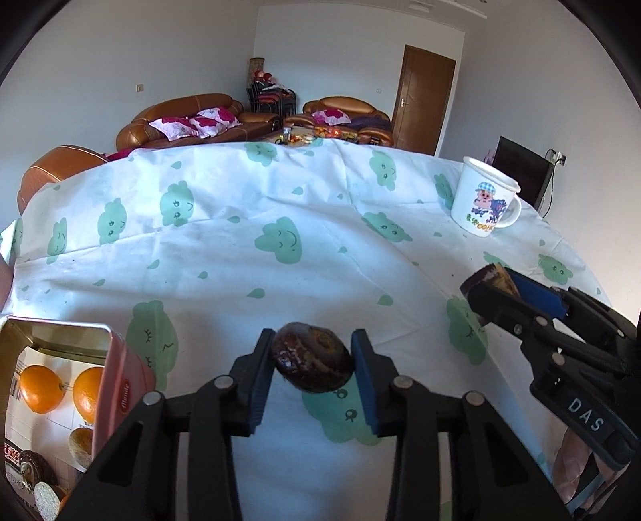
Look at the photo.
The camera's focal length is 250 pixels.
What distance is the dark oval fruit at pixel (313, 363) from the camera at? ~9.2cm
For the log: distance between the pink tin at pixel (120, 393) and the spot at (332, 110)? ~373.1cm
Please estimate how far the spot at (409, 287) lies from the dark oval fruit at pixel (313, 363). ~13.5cm
